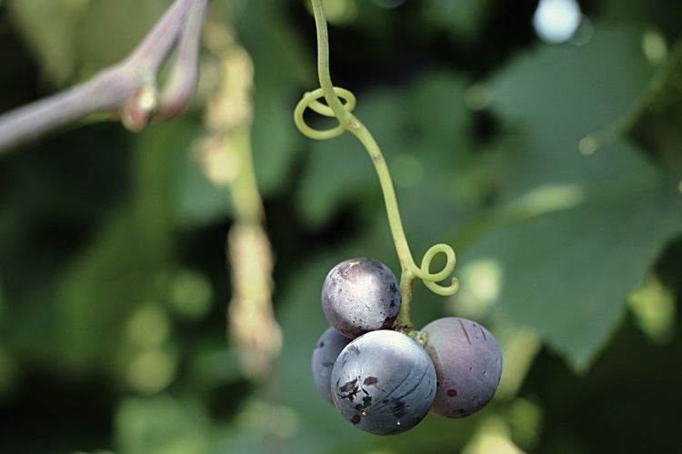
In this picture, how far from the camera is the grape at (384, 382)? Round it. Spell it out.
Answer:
Seven inches
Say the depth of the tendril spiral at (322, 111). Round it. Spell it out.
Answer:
Nine inches
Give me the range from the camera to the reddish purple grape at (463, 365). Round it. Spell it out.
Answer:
Eight inches
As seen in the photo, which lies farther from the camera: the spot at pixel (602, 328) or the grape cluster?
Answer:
The spot at pixel (602, 328)
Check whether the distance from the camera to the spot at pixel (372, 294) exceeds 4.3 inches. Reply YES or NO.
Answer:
YES
